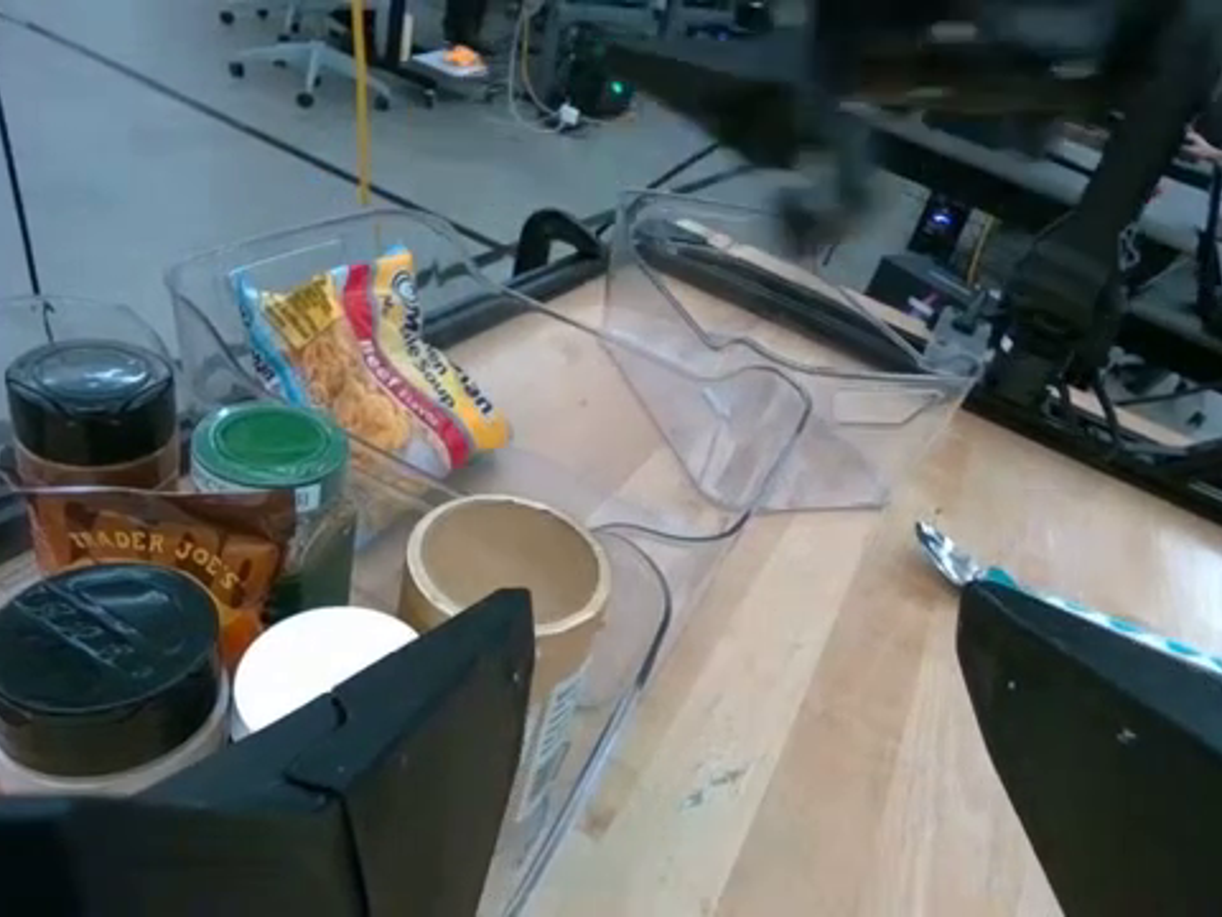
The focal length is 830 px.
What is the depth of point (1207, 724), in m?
0.066
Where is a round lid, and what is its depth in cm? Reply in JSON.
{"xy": [100, 658], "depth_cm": 17.4}
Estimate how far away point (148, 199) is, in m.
2.464
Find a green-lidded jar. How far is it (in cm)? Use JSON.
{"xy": [268, 447], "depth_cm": 24.4}
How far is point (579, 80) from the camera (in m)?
4.413
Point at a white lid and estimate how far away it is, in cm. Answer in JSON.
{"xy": [319, 645], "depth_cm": 19.4}
